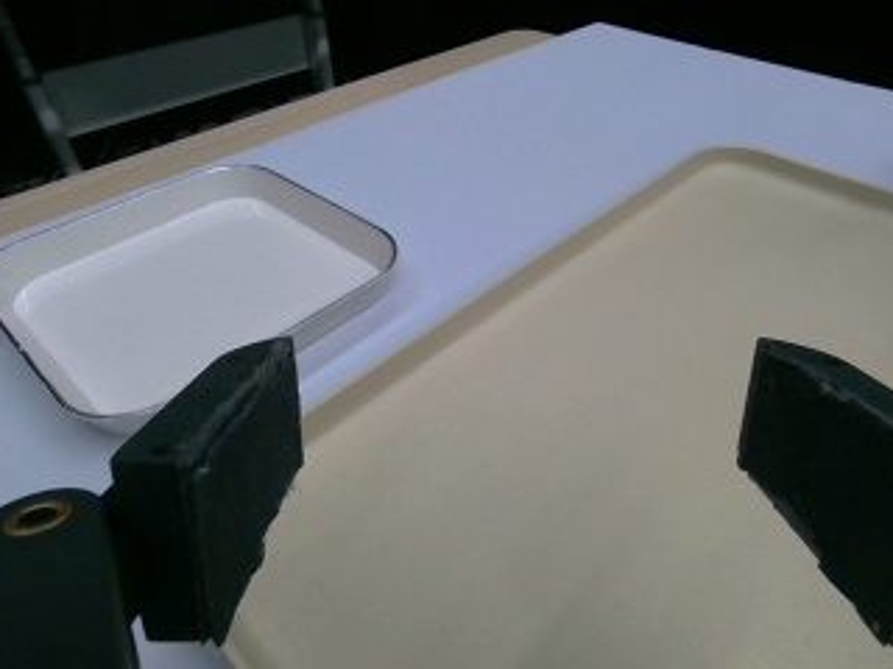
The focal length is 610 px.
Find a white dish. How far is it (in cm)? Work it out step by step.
Pixel: (182, 285)
Edge pixels: (28, 361), (338, 206)
Size in the image = √((338 - 28)² + (361 - 206)²) = 347 px
True size ≈ 15.5 cm
Depth = focal length × true size / size in the image = 610 × 15.5 / 347 = 27.2 cm
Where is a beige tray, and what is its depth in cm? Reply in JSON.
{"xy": [657, 419], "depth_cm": 23.2}
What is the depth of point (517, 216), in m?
0.344
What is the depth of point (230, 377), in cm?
7.6
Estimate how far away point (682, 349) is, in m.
0.260
